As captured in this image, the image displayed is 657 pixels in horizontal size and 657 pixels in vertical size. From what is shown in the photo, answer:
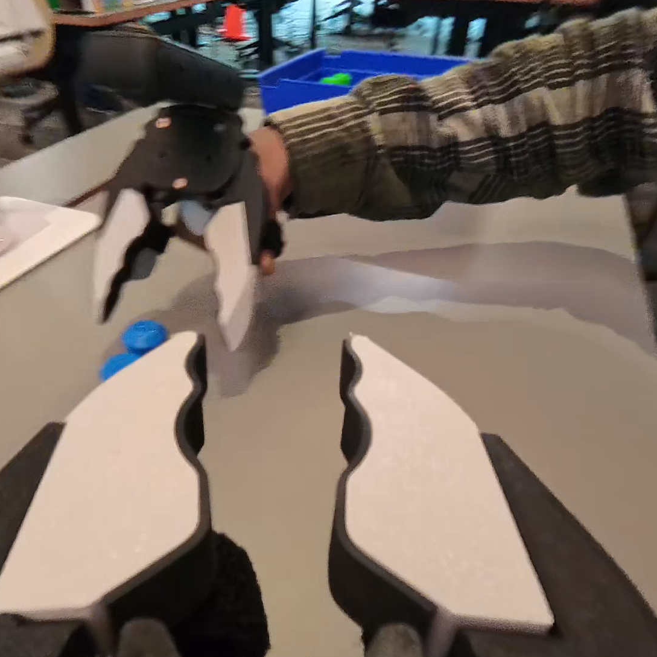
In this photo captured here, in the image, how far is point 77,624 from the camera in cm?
5.4

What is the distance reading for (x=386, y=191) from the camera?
0.40 meters

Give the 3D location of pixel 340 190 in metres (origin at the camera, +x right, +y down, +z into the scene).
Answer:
(0.006, -0.102, 0.387)

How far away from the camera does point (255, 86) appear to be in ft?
14.04

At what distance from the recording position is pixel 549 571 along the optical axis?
0.07 m

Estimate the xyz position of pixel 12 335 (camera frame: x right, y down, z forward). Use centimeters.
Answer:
(-25.1, 0.6, 36.0)

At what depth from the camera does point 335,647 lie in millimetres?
203

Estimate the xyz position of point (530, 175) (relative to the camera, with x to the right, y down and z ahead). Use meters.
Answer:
(0.154, -0.117, 0.416)

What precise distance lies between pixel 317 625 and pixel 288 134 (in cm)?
31.4

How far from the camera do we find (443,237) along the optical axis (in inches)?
20.53

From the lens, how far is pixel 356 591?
0.07 meters

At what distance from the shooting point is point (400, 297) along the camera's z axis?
1.408 feet

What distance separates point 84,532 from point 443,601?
2.02 inches

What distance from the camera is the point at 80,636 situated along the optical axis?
0.05 meters

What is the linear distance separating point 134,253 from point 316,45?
5.27 meters

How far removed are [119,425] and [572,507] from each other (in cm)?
26.4
